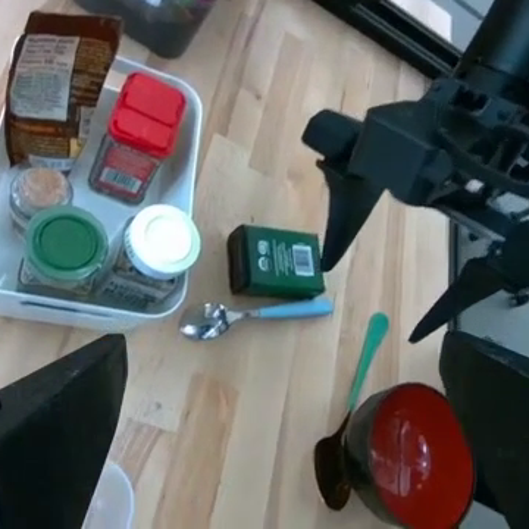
In a top-bottom mirrored copy of this photo, which side shows the red bowl at (406, 450), right or left?
Right.
On which side of the green spoon at (365, 365), left or right as the camera sees it, should a brace go so it doesn't tip when the gripper pushes it sideways?
Right.
